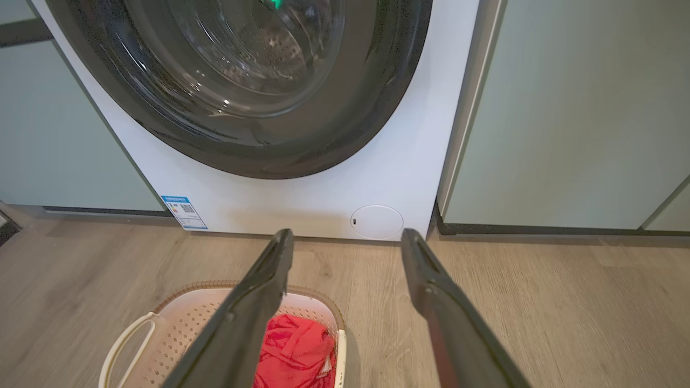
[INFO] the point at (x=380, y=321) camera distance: 51 cm.
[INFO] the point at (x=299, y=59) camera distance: 38 cm.
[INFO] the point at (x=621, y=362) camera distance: 42 cm.
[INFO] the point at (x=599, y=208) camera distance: 51 cm.
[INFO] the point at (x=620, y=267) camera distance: 56 cm.
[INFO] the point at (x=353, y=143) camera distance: 40 cm.
